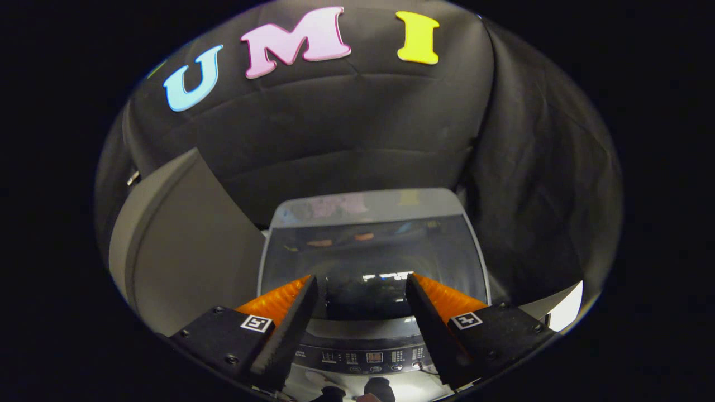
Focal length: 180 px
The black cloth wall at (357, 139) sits 25.4 in from the camera.
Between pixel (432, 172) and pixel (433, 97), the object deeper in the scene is pixel (432, 172).
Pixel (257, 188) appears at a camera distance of 28.7 in.
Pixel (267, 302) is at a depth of 3.8 in.
